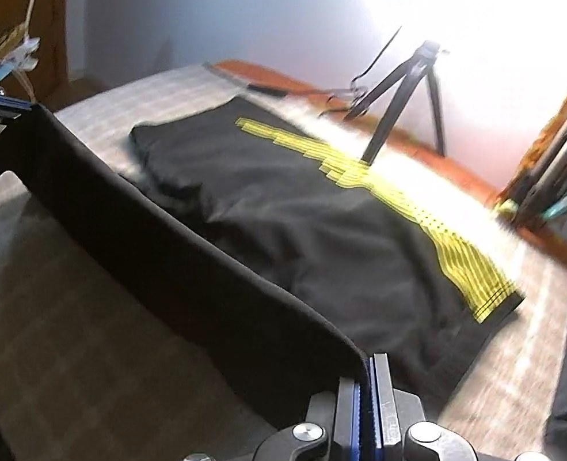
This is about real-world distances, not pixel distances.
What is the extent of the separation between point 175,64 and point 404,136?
720mm

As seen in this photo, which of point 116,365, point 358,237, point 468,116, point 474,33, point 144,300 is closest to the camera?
point 116,365

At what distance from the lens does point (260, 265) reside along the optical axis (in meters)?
0.288

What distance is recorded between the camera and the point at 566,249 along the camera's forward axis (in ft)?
1.317

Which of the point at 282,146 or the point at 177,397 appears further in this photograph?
the point at 282,146

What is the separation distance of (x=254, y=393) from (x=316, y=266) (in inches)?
4.91

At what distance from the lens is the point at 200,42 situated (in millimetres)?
814

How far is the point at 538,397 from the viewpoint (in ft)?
0.755

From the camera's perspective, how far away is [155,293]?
0.250m

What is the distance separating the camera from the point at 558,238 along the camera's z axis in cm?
41.7

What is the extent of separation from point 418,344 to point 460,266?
11.9 cm

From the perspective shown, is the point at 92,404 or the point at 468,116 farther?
the point at 468,116

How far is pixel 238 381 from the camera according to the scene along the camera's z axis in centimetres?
21.9

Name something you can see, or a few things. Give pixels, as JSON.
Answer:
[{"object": "pants", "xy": [296, 214]}]

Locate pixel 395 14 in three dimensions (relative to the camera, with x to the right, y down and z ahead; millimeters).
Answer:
(160, -356, 474)

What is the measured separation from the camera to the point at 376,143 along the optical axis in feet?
1.459

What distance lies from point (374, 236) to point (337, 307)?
96 mm

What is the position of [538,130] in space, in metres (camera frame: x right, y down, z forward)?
(0.350, -0.155, 0.392)
